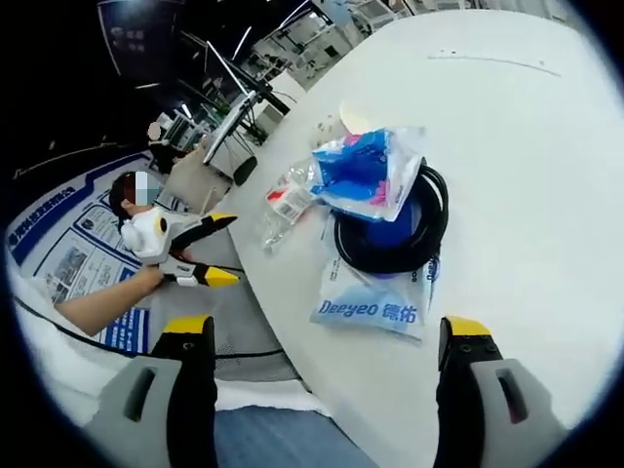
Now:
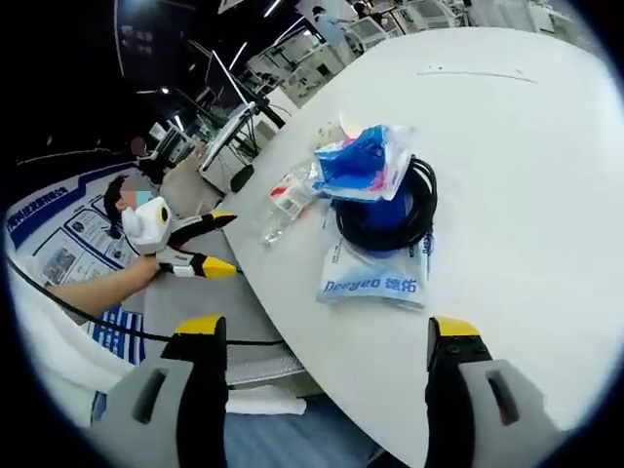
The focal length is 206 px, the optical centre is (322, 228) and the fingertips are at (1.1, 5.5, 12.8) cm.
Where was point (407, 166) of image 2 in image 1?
[415, 176]
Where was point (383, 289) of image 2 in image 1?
[380, 317]
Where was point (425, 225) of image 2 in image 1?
[432, 247]
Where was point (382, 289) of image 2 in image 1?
[379, 317]
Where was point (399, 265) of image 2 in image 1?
[400, 290]
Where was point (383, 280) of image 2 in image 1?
[381, 306]
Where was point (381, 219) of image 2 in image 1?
[383, 237]
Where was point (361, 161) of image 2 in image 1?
[362, 165]
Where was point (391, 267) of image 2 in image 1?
[392, 290]
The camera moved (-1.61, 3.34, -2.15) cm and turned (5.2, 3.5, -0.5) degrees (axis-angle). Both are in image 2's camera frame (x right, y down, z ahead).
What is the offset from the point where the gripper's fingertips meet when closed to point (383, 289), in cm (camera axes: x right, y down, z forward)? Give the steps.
In image 1: (380, 317)
Lens distortion: too large to triangulate
Depth: about 16.5 cm
Right of the camera: about 5.2 cm
Down from the camera: about 5.2 cm
From the fingertips = (right, down, depth) - fingertips = (5.2, 5.2, 16.5) - (1.1, 5.5, 12.8) = (4.1, -0.3, 3.7) cm
Would closing now pinch that exact spot? no
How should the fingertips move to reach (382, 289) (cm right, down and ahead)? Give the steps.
In image 1: (379, 317)
Lens distortion: too large to triangulate
Depth: about 16.5 cm
Right of the camera: about 5.1 cm
Down from the camera: about 5.1 cm
From the fingertips = (right, down, depth) - fingertips = (5.1, 5.1, 16.5) - (1.1, 5.5, 12.8) = (4.0, -0.4, 3.7) cm
Would closing now pinch that exact spot? no
